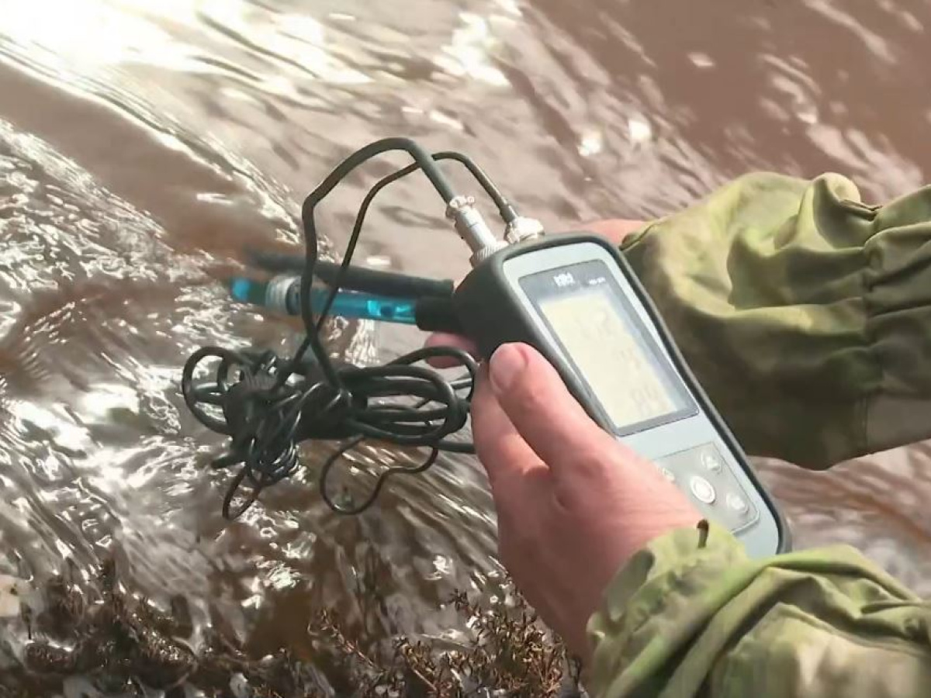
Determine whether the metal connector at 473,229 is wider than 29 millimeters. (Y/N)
N.
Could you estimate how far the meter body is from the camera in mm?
737 millimeters.
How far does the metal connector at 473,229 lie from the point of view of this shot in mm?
739 millimeters.
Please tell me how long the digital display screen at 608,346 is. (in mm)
82 millimeters.
